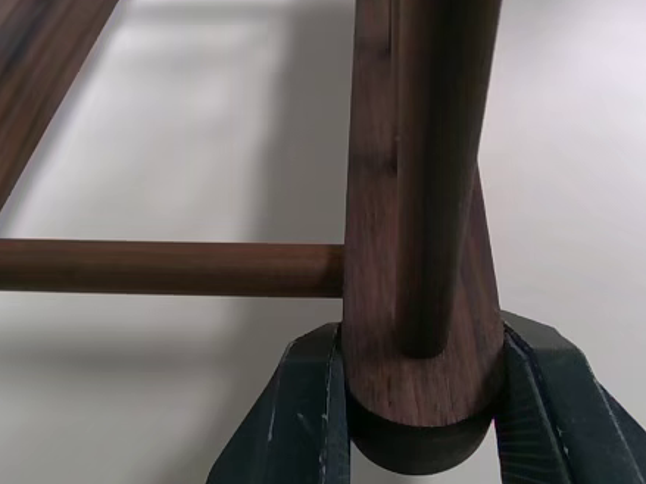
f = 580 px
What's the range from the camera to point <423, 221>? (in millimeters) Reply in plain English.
Point <423, 221> lies at roughly 65 mm from the camera.
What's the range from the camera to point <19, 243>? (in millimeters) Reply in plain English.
Point <19, 243> lies at roughly 121 mm from the camera.
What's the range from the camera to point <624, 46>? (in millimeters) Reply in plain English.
Point <624, 46> lies at roughly 205 mm from the camera.
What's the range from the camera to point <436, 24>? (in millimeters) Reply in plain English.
Point <436, 24> lies at roughly 53 mm from the camera.
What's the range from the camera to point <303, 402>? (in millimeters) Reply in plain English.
Point <303, 402> lies at roughly 69 mm from the camera.
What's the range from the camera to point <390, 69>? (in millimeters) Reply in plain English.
Point <390, 69> lies at roughly 127 mm from the camera.
